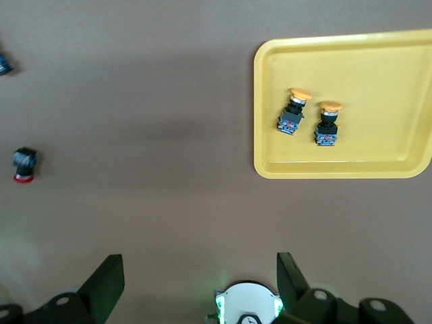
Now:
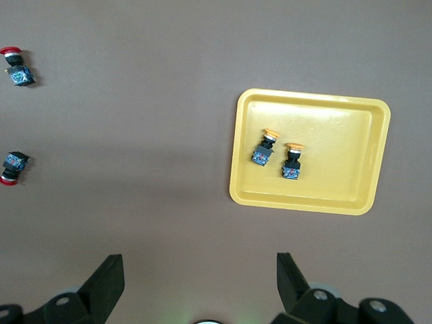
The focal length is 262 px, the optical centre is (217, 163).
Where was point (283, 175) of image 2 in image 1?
[317, 142]
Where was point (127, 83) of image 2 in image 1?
[116, 54]
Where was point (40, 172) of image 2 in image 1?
[51, 165]
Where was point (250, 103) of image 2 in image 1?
[269, 58]
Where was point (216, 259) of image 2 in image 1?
[247, 230]
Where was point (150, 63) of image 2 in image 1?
[138, 23]
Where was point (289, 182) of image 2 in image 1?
[323, 148]
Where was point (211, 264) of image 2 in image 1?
[242, 235]
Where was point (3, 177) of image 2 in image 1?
[17, 177]
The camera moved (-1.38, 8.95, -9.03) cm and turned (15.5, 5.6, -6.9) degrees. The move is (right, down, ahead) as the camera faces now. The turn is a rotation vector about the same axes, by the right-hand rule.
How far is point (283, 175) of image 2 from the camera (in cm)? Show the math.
Match in image 1: (317, 142)
Lens distortion: small
Without the rotation = (317, 142) rotated by (-15.5, -5.6, 6.9) degrees = (288, 224)
Parallax in y = 224 − 175 = 49 px
Pixels from centre = 224 − 163 = 61 px
Depth = (focal length × move down − pixels from centre × move ahead) / parallax = (262 × 8.95 − 61 × (-9.03)) / 49 = (2344.9 − (-550.83)) / 49 = 2895.73 / 49 = 59.1 cm
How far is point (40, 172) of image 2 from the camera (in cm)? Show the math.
Match in image 1: (51, 165)
Lens distortion: small
Without the rotation = (51, 165) rotated by (-15.5, -5.6, 6.9) degrees = (3, 216)
Parallax in y = 216 − 172 = 44 px
Pixels from centre = 216 − 163 = 53 px
Depth = (focal length × move down − pixels from centre × move ahead) / parallax = (262 × 8.95 − 53 × (-9.03)) / 44 = (2344.9 − (-478.59)) / 44 = 2823.49 / 44 = 64.2 cm
